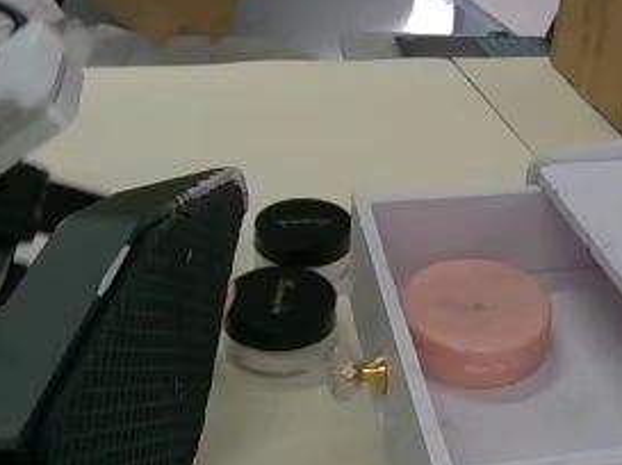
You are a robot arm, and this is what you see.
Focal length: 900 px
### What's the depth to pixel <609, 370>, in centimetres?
Approx. 30.5 cm.

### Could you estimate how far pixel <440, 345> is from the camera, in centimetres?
Approx. 29.7 cm.

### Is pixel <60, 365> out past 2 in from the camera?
Yes.

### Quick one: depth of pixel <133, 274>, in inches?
Approx. 2.9 in.

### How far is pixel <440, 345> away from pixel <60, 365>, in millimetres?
Approx. 240 mm.

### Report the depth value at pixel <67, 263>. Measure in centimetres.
Approx. 7.6 cm.

